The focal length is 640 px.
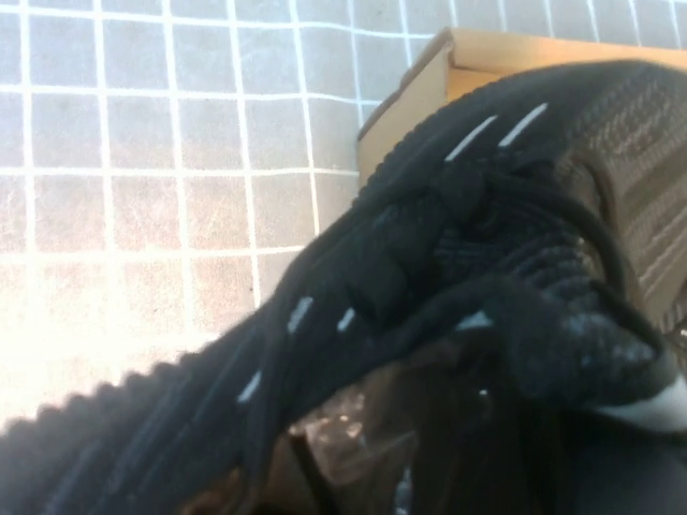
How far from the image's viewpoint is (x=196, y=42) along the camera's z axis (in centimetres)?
39.1

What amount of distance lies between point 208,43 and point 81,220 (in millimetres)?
133

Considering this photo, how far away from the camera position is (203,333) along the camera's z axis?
358mm

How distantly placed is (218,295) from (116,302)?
0.177ft

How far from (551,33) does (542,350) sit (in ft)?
1.43

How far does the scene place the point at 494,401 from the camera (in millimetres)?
106

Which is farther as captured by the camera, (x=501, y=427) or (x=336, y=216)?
(x=336, y=216)

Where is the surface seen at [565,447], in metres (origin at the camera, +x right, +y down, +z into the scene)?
(0.037, 0.030, 0.105)

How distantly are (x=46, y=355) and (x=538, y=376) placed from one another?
294mm

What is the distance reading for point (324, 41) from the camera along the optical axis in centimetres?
41.7

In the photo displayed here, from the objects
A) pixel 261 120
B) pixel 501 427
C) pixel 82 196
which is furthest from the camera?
pixel 261 120

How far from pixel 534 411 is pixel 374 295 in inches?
1.28

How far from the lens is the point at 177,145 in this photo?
374mm

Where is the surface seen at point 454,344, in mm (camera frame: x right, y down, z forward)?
(20, 14, 109)

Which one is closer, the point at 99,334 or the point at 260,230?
the point at 99,334

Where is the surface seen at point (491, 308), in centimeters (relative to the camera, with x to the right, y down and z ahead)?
(2.6, 0.7, 10.8)

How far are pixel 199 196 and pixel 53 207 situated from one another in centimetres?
7.7

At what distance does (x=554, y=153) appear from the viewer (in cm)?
13.5

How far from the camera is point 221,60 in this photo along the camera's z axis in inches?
15.49

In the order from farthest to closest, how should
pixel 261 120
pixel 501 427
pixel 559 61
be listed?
pixel 261 120
pixel 559 61
pixel 501 427

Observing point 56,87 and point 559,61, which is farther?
point 56,87

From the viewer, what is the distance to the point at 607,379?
0.324ft

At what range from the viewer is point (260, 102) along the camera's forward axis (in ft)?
1.30
